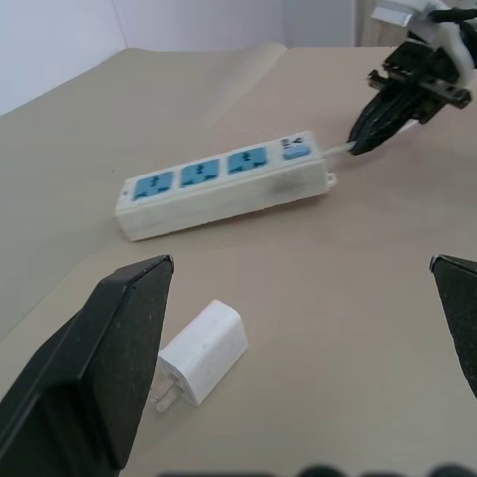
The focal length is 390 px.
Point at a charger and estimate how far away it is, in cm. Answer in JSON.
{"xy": [204, 353], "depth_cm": 20.6}
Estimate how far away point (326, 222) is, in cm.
32.2
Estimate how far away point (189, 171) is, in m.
0.341
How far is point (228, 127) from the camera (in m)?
0.481
